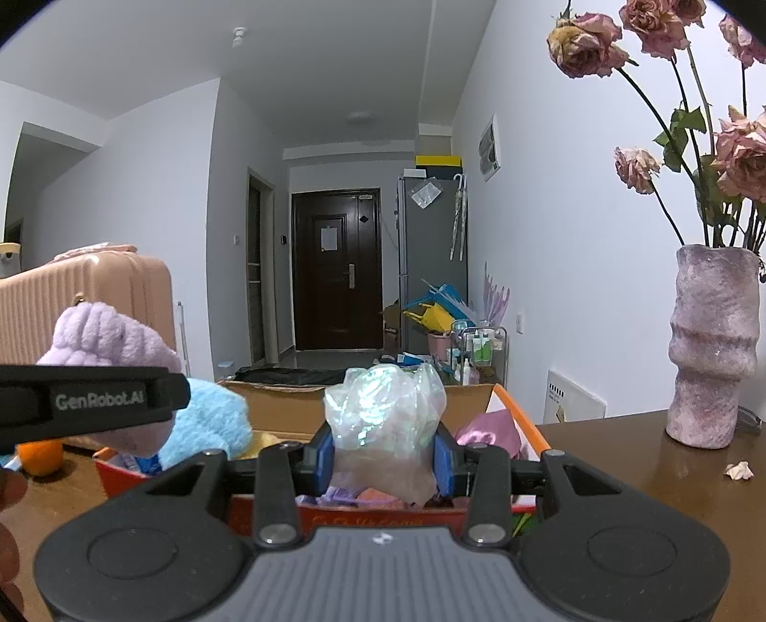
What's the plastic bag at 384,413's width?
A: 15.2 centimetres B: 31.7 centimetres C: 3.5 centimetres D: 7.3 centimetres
C
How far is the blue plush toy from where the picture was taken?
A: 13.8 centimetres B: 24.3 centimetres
B
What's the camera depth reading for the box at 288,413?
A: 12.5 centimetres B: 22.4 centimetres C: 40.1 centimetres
C
